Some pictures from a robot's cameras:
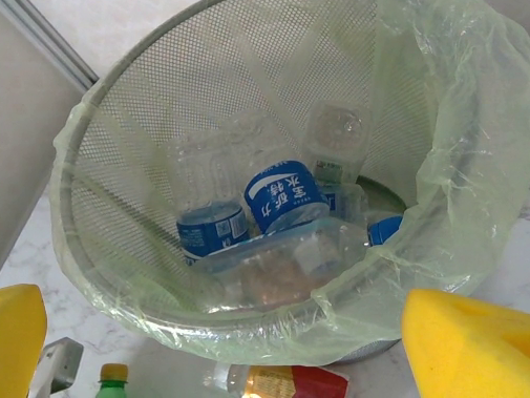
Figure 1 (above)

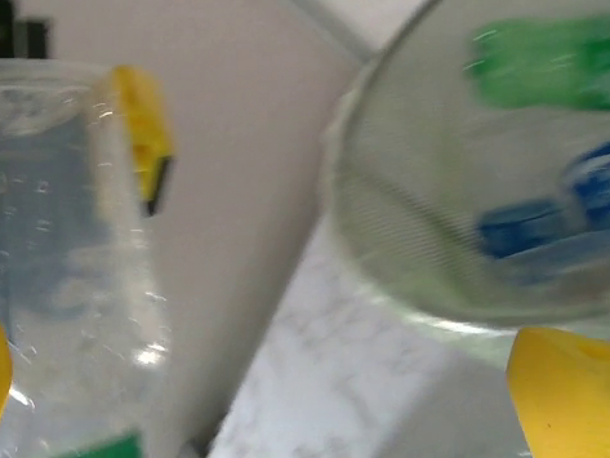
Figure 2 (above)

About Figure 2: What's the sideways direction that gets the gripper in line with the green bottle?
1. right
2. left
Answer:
1
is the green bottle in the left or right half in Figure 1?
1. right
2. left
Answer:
2
